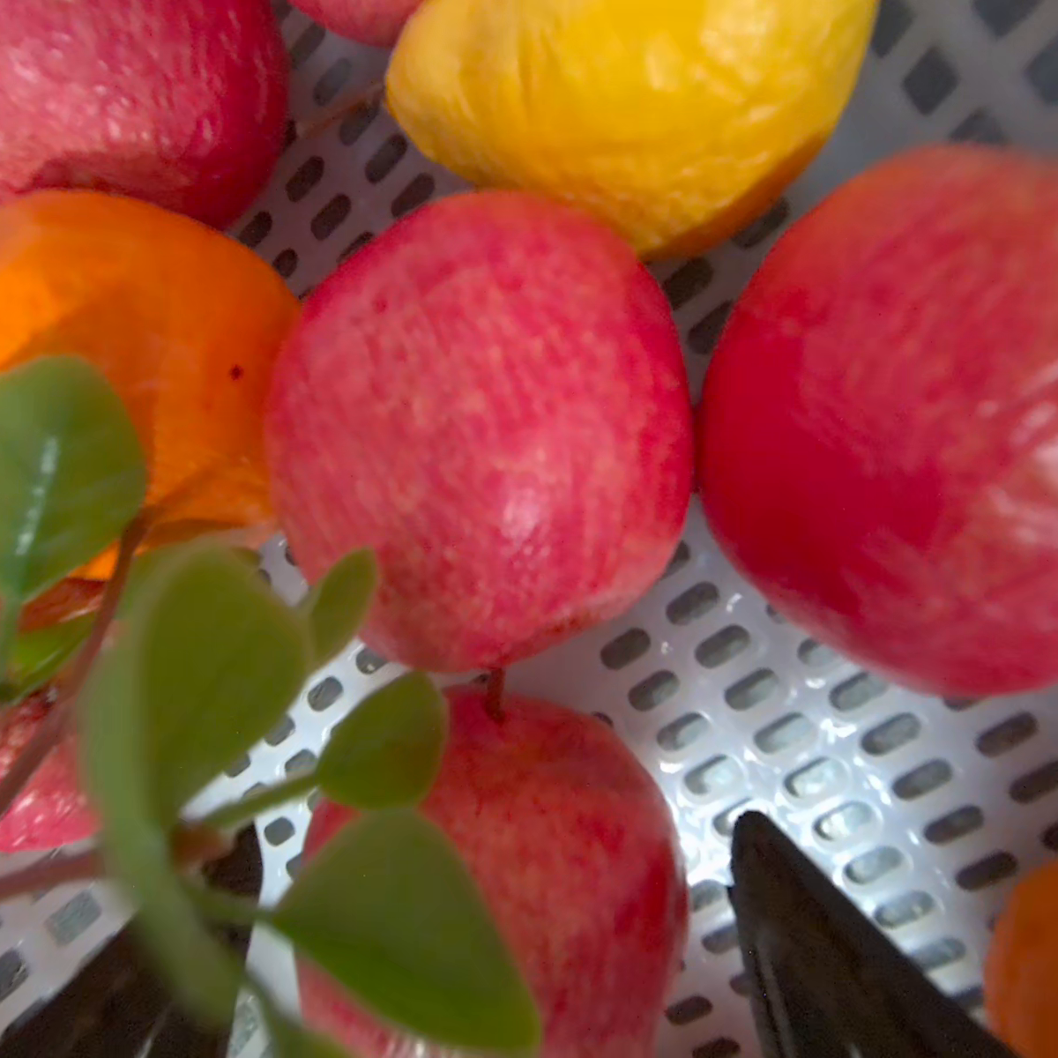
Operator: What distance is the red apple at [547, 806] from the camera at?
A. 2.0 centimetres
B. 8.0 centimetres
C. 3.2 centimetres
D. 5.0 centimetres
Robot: B.
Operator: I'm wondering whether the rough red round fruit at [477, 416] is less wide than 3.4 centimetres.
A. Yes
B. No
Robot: B.
